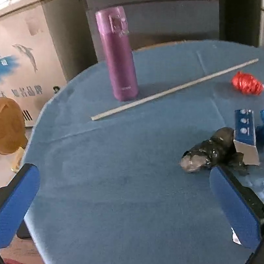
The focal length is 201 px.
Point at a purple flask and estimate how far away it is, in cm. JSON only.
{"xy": [117, 56], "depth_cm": 42.6}
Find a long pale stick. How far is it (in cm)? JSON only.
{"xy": [173, 90], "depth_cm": 50.2}
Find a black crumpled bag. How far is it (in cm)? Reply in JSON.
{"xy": [212, 154], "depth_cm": 27.9}
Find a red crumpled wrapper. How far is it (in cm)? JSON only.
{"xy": [248, 83], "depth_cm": 41.9}
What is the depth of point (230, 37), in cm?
130.5
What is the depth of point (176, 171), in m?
0.317
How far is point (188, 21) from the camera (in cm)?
77.8
